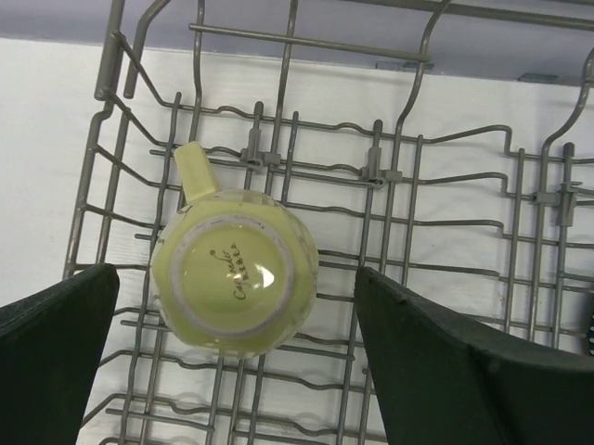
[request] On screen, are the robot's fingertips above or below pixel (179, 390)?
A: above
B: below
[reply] A
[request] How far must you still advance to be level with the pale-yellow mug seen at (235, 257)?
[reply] 0.8 cm
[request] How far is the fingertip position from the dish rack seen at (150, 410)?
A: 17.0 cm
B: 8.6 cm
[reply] A
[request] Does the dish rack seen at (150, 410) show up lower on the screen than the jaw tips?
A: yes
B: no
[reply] A
